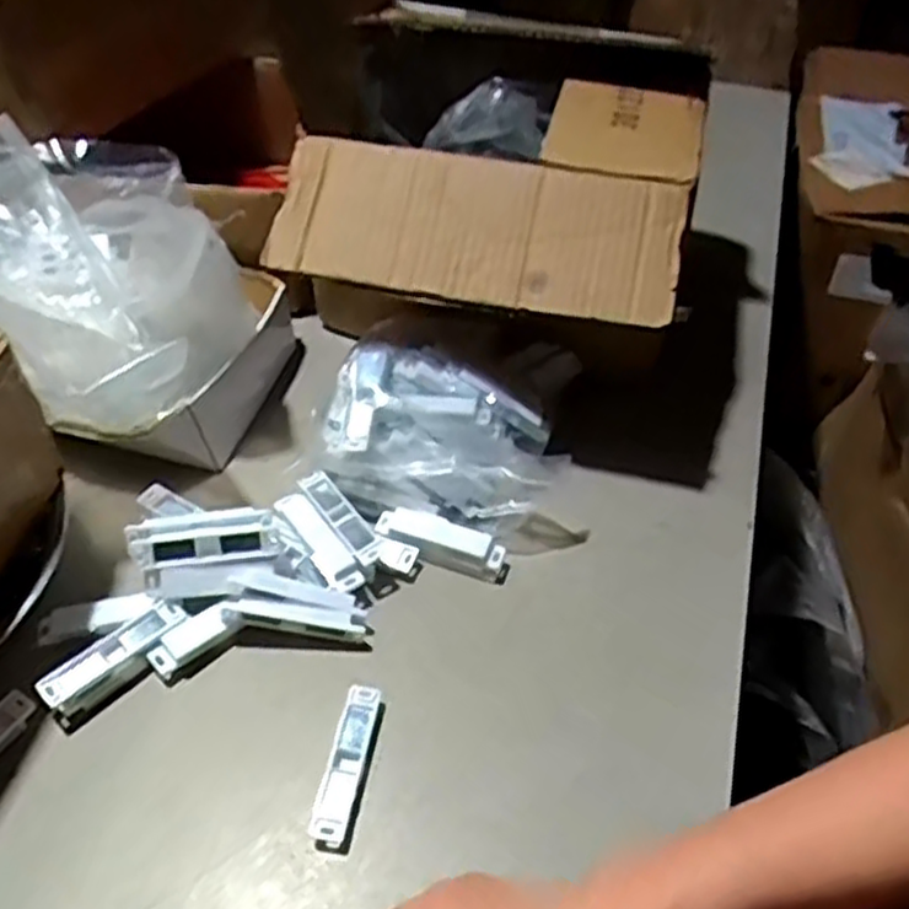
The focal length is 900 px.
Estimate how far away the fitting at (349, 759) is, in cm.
54.6
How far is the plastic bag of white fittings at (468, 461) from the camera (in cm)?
67.1
